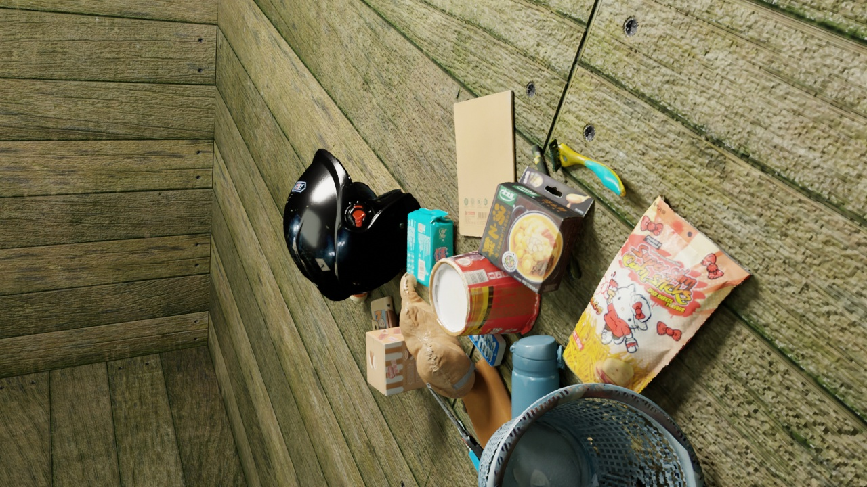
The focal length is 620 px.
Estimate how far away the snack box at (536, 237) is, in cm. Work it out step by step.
Edges: (553, 178), (511, 275)
Physical size across the view ~ 13.3 cm
Size in pixels = sqrt((553 - 511)**2 + (275 - 178)**2) = 106 px
Depth = focal length * physical size / size in pixels = 620 * 13.3 / 106 = 77.8 cm
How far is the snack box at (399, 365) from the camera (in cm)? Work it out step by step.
Edges: (382, 329), (397, 393)
Physical size across the view ~ 11.5 cm
Size in pixels = sqrt((397 - 382)**2 + (393 - 329)**2) = 66 px
Depth = focal length * physical size / size in pixels = 620 * 11.5 / 66 = 108.0 cm
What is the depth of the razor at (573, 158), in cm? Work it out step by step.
Edges: (549, 151), (625, 191)
Physical size across the view ~ 10.0 cm
Size in pixels = sqrt((625 - 549)**2 + (191 - 151)**2) = 86 px
Depth = focal length * physical size / size in pixels = 620 * 10.0 / 86 = 72.1 cm
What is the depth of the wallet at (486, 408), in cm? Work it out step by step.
Edges: (482, 358), (482, 447)
Physical size across the view ~ 13.6 cm
Size in pixels = 447 - 358 = 89 px
Depth = focal length * physical size / size in pixels = 620 * 13.6 / 89 = 94.7 cm
